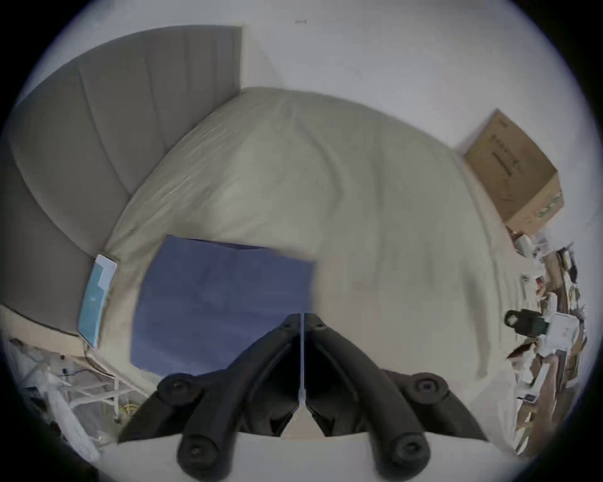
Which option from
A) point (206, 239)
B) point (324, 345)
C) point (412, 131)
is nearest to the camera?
point (324, 345)

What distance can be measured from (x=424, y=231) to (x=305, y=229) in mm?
281

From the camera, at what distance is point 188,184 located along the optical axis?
11.60 inches

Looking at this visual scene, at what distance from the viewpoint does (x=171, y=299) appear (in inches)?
7.55

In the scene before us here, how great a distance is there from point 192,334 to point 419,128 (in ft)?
4.273

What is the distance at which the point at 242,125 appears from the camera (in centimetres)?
42.5

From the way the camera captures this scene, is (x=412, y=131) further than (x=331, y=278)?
Yes

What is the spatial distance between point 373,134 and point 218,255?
632mm

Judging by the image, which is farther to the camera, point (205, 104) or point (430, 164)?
point (430, 164)

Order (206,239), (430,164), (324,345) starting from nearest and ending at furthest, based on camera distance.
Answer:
(324,345), (206,239), (430,164)

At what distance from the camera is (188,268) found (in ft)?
0.720

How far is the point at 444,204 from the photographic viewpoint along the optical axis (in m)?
0.425

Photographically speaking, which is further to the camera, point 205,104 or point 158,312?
point 205,104

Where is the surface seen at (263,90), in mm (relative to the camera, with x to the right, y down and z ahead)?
(-187, -733, 646)

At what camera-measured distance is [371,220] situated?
32.6 centimetres

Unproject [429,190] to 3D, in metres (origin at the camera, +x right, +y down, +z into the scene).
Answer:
(0.387, -0.158, 0.440)

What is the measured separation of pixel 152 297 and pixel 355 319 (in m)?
0.290

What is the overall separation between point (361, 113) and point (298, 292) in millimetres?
827

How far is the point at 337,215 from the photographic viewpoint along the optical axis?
0.315m

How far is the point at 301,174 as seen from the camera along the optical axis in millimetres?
351

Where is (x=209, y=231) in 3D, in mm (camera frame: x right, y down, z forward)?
(-144, -16, 256)

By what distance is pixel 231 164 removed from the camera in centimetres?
33.6

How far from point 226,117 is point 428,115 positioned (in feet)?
3.463
